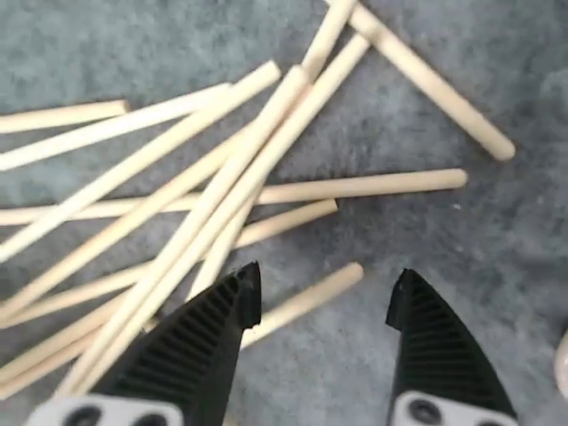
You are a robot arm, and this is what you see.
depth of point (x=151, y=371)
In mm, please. 86 mm
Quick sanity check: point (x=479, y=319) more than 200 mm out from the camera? nope
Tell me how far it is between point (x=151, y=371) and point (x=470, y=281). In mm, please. 105 mm
